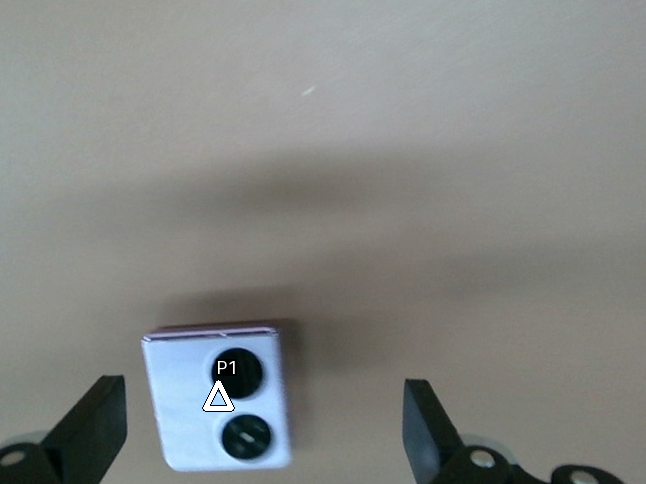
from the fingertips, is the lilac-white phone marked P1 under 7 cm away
no

